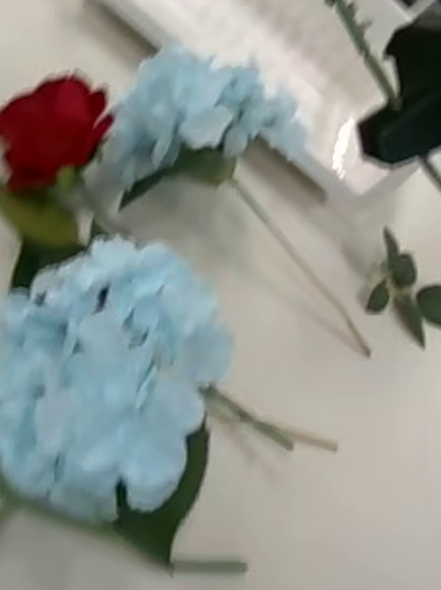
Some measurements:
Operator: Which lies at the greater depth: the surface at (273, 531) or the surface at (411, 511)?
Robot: surface at (411, 511)
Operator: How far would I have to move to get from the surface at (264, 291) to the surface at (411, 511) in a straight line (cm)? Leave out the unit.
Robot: 21.1
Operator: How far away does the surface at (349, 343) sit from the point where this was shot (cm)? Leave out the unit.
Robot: 67.5
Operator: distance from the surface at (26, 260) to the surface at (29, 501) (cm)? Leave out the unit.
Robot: 15.7
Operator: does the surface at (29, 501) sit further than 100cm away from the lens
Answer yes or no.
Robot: no
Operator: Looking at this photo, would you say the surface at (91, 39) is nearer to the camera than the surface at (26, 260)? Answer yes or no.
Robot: no
